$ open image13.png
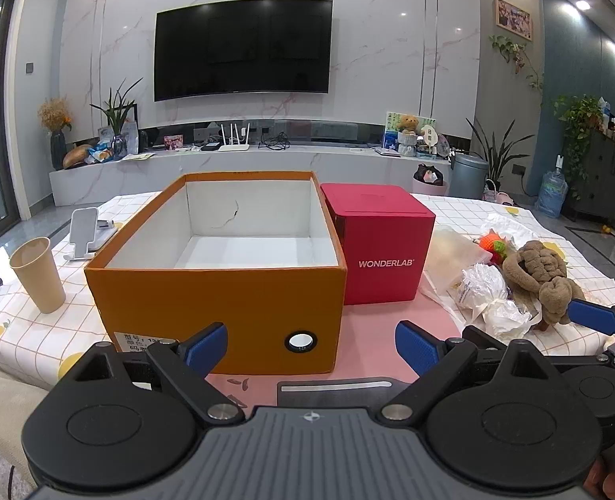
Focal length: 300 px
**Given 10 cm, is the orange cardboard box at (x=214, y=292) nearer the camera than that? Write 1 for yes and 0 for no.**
0

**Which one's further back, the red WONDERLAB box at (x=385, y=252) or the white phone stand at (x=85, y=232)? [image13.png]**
The white phone stand is deeper.

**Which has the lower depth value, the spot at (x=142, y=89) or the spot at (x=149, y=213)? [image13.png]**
The spot at (x=149, y=213), by the look of it.

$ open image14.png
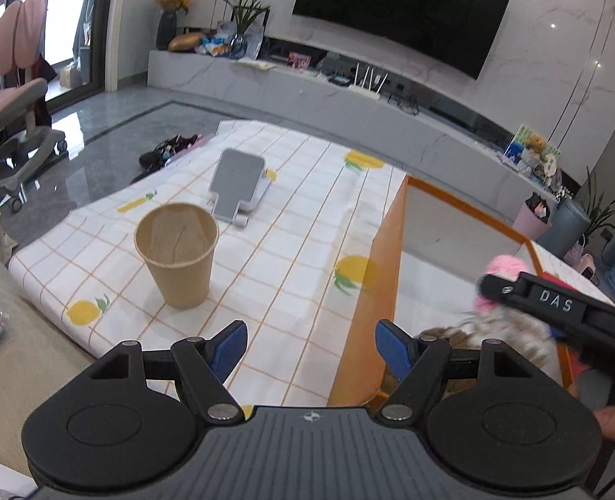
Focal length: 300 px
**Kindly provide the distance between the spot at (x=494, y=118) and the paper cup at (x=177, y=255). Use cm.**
~200.9 cm

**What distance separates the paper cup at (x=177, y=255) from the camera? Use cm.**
It's 27.9 cm away.

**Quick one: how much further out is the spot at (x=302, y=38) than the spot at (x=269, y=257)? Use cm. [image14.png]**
124.8 cm behind.

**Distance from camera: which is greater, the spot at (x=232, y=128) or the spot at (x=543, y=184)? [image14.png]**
I think the spot at (x=543, y=184).

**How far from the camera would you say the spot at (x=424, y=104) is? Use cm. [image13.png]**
Approximately 183.3 cm.

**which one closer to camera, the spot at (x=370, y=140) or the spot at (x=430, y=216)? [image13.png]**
The spot at (x=430, y=216), it seems.

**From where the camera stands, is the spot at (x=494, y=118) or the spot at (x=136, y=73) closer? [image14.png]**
The spot at (x=494, y=118), by the look of it.

